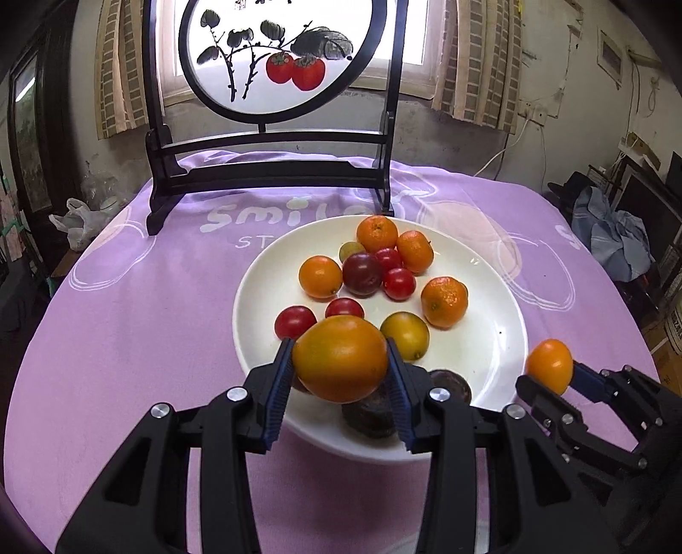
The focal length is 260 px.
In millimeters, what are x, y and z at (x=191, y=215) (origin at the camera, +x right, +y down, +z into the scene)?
(-220, -98, 342)

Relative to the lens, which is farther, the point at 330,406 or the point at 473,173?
the point at 473,173

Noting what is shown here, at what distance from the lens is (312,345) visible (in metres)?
0.097

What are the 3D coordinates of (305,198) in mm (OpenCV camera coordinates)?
(-46, -121, 370)

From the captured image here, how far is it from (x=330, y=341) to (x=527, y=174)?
129.3cm

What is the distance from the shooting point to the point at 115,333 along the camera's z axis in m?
0.189

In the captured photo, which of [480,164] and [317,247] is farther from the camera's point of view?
[480,164]

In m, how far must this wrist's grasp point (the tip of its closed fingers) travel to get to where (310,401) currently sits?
0.063

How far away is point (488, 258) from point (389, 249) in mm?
151

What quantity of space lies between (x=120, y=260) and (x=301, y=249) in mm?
251

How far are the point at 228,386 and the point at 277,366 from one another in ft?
0.385

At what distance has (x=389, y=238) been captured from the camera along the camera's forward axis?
0.862 ft

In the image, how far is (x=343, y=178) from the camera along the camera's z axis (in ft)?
1.161

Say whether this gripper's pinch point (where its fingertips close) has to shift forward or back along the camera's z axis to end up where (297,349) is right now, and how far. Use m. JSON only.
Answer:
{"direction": "back", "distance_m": 0.027}

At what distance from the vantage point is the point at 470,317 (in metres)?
0.231

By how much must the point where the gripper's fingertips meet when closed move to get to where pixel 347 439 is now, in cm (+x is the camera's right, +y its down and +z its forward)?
(0.6, 6.2, 0.9)

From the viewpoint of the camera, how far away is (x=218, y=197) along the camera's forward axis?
0.371 metres

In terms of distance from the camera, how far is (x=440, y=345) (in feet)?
0.690

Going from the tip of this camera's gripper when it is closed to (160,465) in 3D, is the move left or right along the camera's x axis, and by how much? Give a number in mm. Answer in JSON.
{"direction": "left", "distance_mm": 44}

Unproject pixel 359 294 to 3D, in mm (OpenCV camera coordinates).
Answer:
(20, 13, 238)

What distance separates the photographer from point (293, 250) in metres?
0.260

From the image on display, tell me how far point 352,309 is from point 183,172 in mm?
384

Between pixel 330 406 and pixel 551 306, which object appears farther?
pixel 551 306

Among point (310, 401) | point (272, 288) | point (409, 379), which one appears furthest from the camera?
point (272, 288)

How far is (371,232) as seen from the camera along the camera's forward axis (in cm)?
26.5

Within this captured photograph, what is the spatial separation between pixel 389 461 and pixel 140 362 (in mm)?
215

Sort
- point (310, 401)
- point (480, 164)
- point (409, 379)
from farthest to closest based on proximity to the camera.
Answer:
point (480, 164) → point (310, 401) → point (409, 379)
